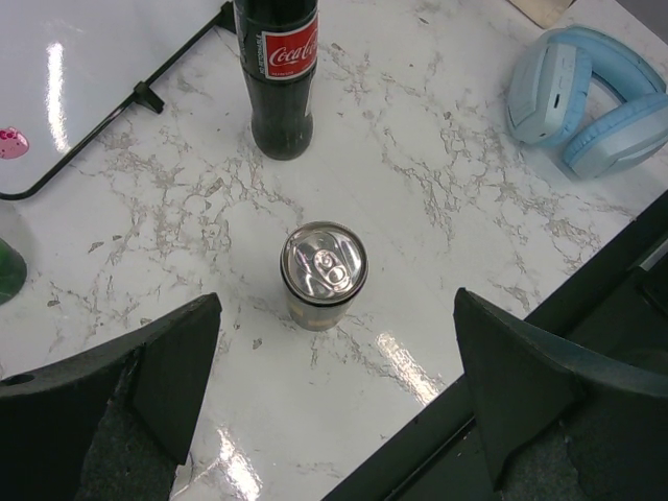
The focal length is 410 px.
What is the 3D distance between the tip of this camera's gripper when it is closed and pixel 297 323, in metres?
0.23

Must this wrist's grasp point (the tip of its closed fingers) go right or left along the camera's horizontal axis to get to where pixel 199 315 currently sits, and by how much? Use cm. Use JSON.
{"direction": "left", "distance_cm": 4.2}

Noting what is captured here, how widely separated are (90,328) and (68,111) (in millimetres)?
208

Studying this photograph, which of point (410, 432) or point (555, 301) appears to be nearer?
point (410, 432)

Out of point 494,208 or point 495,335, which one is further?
point 494,208

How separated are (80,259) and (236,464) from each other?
239 mm

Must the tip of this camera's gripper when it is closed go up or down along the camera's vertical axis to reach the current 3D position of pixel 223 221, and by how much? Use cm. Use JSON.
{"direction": "up", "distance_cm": 4.9}

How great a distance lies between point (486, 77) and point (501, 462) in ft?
1.68

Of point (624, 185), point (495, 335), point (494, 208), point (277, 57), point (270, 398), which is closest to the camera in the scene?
point (495, 335)

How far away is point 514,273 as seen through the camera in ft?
1.40

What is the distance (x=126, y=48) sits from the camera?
41.0 centimetres

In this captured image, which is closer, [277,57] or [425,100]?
[277,57]

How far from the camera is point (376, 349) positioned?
0.39 m

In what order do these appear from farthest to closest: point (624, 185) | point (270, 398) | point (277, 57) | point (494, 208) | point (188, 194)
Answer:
point (624, 185), point (494, 208), point (188, 194), point (270, 398), point (277, 57)

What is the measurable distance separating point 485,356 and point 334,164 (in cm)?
35.8

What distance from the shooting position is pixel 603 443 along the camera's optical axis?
0.211 feet

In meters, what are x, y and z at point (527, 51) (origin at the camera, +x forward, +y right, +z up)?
(0.468, 0.217, 0.232)

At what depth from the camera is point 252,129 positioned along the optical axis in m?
0.42

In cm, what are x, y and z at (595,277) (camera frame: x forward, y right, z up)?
(43.9, 27.7, -2.7)

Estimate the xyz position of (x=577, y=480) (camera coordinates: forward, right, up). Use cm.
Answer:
(7.4, 4.4, -4.2)

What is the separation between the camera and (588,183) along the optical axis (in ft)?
1.56

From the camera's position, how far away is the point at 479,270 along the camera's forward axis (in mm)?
424

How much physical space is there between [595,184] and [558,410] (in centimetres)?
48.8

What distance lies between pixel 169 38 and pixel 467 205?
0.37 metres

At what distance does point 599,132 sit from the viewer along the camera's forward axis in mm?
401

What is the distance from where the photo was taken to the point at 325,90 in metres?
0.48

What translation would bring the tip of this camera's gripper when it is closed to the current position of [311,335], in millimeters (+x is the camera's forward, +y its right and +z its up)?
(236, -25, -60)
